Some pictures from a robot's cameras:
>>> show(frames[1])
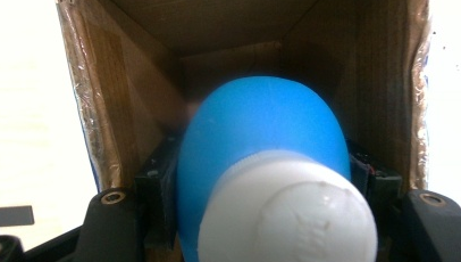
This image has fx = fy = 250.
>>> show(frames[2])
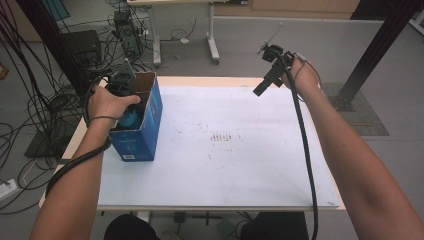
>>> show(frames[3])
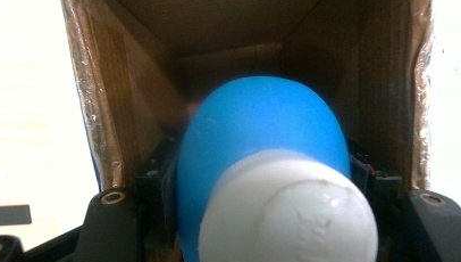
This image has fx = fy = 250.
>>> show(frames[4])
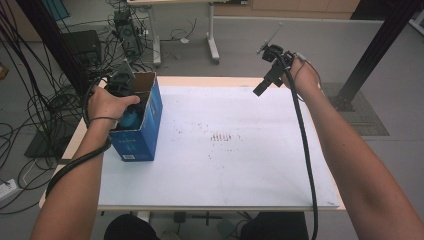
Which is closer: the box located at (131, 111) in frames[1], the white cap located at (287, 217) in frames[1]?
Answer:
The white cap
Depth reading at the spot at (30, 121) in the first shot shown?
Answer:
24.6 centimetres
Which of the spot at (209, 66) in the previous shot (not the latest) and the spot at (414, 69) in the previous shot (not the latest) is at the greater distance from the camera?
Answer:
The spot at (209, 66) in the previous shot (not the latest)
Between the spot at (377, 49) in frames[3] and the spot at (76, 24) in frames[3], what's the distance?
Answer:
9.6 centimetres
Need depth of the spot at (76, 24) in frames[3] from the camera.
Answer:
6.6 centimetres
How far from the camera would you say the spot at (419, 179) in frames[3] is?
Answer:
6.6 centimetres
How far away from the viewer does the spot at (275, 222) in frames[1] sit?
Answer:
5.1 centimetres
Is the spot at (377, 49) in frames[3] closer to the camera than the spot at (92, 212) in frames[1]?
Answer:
No
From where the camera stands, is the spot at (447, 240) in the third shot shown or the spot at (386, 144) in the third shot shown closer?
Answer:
The spot at (447, 240) in the third shot shown
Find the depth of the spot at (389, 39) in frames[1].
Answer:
7.9 centimetres
